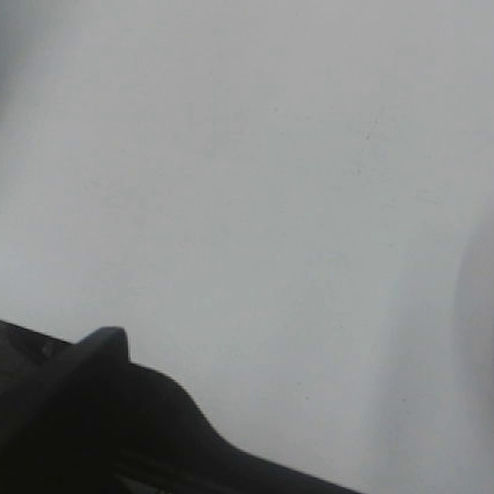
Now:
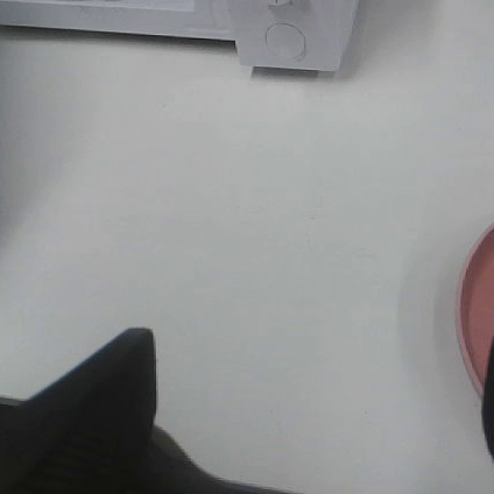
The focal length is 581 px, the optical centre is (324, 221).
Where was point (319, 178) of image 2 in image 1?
[383, 75]
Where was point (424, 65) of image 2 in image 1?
out of view
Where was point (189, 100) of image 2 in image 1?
out of view
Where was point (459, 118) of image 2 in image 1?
out of view
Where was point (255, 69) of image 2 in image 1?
out of view
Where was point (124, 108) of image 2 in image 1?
out of view
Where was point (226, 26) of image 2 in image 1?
out of view
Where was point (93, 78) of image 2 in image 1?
out of view
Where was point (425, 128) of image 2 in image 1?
out of view
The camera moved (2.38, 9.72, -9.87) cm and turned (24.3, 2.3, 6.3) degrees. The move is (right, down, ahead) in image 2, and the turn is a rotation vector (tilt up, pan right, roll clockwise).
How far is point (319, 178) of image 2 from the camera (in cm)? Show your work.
Same point in image 1: (383, 75)
Lens distortion: small
Without the rotation = (383, 75) rotated by (-24.3, -2.3, -6.3) degrees = (356, 321)
Shift in y = 321 - 178 = 143 px
Pixels from centre = 321 - 221 = 100 px
Depth = (focal length * move down - pixels from centre * move ahead) / shift = (581 * 9.72 - 100 * (-9.87)) / 143 = (5647.32 - (-987)) / 143 = 6634.32 / 143 = 46.4 cm
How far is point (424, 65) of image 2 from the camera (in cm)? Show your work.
Same point in image 1: out of view, so can't triangulate
Depth ~ 53.8 cm
